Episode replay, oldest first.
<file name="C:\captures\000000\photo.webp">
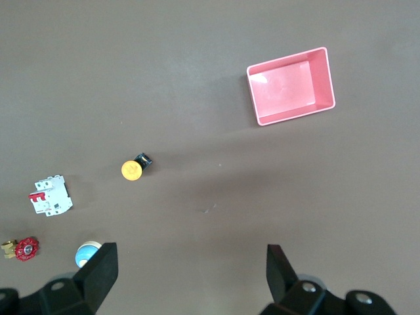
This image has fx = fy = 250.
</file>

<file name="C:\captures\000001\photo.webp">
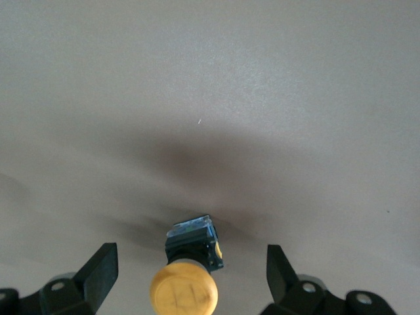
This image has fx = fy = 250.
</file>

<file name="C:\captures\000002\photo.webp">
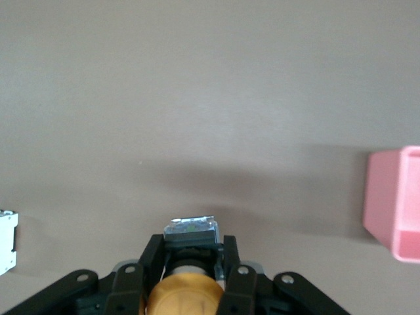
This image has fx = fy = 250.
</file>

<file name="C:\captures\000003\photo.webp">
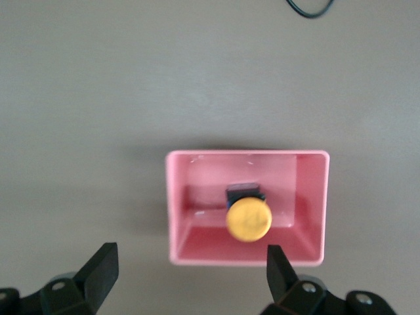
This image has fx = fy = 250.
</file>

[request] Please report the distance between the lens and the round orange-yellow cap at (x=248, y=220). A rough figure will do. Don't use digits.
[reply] twenty-two centimetres
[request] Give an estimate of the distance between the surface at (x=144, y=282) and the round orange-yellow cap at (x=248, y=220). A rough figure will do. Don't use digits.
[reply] eighteen centimetres
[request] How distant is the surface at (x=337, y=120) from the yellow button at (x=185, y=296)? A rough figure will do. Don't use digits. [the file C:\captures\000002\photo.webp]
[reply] twenty-seven centimetres
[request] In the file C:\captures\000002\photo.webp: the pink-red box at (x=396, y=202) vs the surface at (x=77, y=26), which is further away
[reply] the surface at (x=77, y=26)
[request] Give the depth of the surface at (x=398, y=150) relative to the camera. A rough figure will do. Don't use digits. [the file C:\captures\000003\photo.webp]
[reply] twenty-nine centimetres
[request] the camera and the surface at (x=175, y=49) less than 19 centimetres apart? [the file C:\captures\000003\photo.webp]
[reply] nope
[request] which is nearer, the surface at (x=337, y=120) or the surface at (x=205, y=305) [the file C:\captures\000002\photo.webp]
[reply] the surface at (x=205, y=305)
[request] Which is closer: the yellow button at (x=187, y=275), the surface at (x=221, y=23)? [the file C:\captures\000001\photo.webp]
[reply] the yellow button at (x=187, y=275)
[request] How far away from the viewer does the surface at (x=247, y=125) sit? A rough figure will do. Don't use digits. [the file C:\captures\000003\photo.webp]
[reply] twenty-nine centimetres
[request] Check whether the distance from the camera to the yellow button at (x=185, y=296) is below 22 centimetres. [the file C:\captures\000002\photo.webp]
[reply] yep
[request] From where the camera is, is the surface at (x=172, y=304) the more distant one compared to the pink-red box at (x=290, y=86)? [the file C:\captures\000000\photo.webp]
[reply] yep
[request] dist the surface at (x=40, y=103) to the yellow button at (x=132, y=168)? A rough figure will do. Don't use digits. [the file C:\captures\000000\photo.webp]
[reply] twenty-six centimetres
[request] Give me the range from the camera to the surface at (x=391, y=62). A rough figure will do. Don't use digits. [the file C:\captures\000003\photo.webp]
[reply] twenty-eight centimetres
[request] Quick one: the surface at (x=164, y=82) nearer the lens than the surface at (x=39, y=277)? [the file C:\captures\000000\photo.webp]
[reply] yep
